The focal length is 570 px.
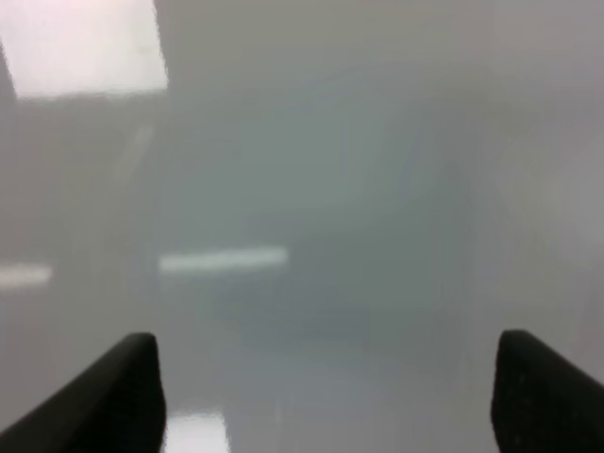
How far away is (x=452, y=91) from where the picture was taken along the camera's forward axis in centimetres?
27.0

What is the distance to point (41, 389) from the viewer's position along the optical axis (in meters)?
0.287

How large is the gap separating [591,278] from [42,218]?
26.9cm

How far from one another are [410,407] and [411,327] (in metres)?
0.041

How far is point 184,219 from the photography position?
0.277 metres

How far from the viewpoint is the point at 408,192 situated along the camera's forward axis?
0.911 ft

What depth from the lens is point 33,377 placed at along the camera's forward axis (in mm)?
287

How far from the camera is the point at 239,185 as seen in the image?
0.905 ft

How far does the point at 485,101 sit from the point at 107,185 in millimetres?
184

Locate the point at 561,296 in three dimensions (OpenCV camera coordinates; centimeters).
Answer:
(12.9, 3.3, 28.3)

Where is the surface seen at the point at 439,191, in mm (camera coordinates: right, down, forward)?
(68, -19, 278)

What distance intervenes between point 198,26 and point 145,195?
8.4cm

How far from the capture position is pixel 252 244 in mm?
279

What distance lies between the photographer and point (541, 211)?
0.279 meters

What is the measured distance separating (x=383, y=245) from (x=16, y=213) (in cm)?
17.8

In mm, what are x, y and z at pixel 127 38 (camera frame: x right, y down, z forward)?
(-80, -89, 266)

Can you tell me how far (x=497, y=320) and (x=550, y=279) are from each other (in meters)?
0.032

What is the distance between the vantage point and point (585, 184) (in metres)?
0.276
